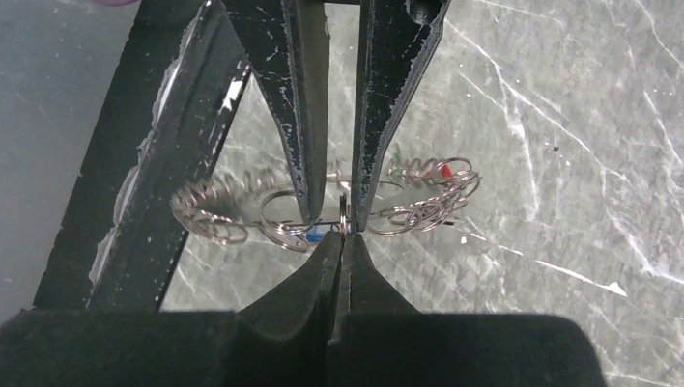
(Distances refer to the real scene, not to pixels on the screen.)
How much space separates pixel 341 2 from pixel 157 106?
1.052ft

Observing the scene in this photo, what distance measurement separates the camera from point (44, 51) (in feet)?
1.35

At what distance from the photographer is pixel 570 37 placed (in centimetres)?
39.7

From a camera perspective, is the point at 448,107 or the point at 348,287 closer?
the point at 348,287

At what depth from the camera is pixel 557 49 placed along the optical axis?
398mm

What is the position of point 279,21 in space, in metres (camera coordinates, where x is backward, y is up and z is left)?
(-0.096, 0.040, 0.014)

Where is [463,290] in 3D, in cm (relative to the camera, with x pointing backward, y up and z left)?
(-41.6, -9.7, -12.2)

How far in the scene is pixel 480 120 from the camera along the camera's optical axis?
0.41m

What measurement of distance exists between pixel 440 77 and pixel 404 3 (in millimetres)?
333

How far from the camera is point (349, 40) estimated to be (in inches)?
15.92

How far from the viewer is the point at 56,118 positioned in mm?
415

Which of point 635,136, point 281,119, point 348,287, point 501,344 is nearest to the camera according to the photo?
point 501,344

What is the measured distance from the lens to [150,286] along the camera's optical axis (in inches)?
16.73

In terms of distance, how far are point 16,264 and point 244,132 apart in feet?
0.86

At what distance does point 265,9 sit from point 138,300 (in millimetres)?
408

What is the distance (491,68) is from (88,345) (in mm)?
426

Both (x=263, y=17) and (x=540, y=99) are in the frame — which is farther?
(x=540, y=99)

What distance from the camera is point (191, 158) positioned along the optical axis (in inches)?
16.35

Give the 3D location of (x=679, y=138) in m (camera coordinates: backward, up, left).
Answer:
(-0.399, 0.055, -0.336)

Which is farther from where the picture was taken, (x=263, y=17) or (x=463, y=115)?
(x=463, y=115)

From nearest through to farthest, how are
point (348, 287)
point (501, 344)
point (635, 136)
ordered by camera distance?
point (501, 344) < point (348, 287) < point (635, 136)

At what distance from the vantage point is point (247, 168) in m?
0.41

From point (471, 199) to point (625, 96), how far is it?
18.2 cm
